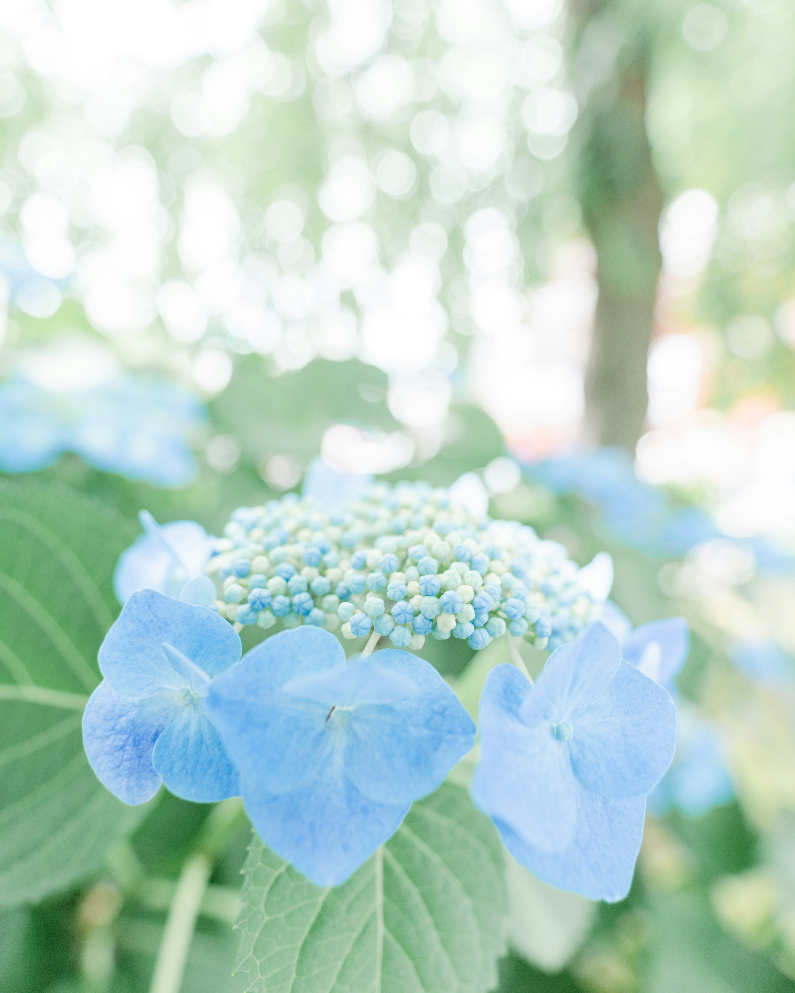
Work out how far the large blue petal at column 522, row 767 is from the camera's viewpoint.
5.3 inches

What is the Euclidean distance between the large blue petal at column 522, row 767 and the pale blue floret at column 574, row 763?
0.6 inches

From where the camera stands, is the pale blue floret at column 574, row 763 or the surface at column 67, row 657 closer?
the pale blue floret at column 574, row 763

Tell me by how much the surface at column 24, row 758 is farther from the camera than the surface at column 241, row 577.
1.6 inches

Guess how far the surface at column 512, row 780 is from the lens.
5.1 inches

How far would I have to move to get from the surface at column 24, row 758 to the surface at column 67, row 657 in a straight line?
0.9 inches

